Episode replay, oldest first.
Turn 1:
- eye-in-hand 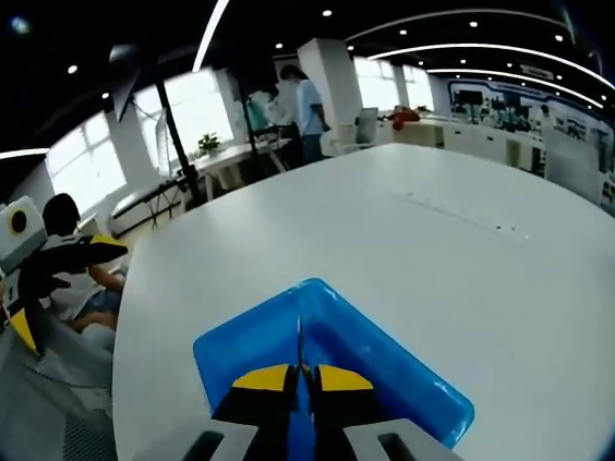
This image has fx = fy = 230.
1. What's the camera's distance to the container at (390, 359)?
Depth: 126 mm.
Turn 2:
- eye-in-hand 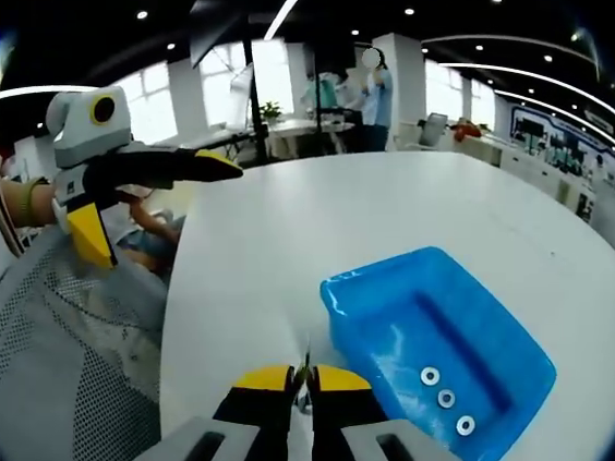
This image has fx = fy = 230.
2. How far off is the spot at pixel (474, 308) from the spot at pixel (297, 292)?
Around 170 mm.
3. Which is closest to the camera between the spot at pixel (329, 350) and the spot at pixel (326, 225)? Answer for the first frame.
The spot at pixel (329, 350), I think.
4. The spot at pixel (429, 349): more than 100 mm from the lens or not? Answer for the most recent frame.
Yes.
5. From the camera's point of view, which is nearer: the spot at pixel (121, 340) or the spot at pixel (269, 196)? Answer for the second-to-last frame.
That would be the spot at pixel (121, 340).
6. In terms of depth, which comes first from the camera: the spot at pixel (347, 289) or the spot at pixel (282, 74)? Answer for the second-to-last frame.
The spot at pixel (347, 289) is the nearer one.
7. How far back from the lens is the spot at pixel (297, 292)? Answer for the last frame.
Its depth is about 228 mm.
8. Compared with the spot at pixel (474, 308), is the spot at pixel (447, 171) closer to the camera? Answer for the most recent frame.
No.
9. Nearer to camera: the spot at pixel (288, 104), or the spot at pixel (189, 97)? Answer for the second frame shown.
The spot at pixel (189, 97), it seems.
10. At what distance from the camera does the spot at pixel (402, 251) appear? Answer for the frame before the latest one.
The spot at pixel (402, 251) sits about 292 mm away.
